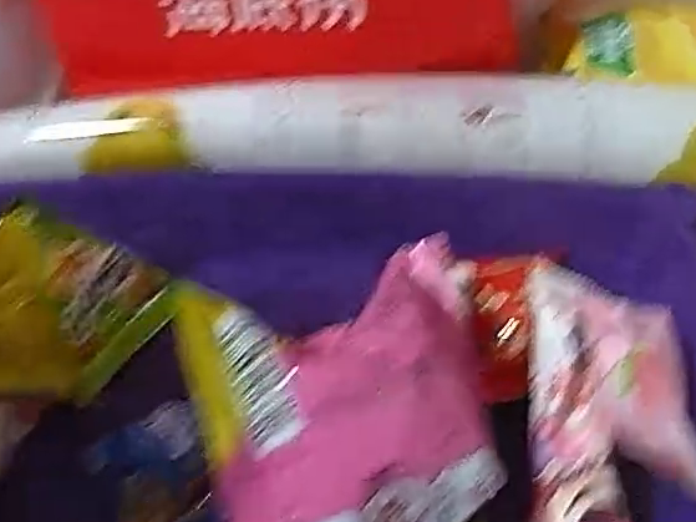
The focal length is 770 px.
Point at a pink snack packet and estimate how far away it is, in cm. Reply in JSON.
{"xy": [341, 502], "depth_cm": 18.8}
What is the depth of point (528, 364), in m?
0.255
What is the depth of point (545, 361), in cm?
24.2
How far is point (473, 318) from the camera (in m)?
0.270
